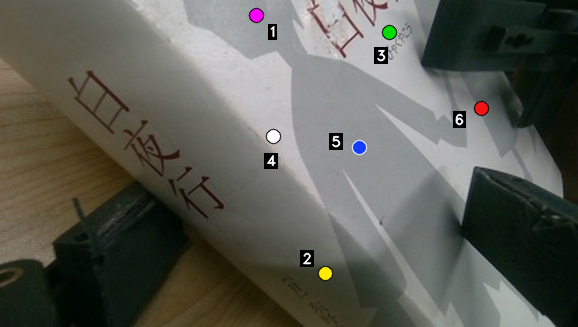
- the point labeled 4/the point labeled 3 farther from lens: point labeled 3
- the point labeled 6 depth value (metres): 0.126
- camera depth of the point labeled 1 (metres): 0.063
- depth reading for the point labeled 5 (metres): 0.072
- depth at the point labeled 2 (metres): 0.067
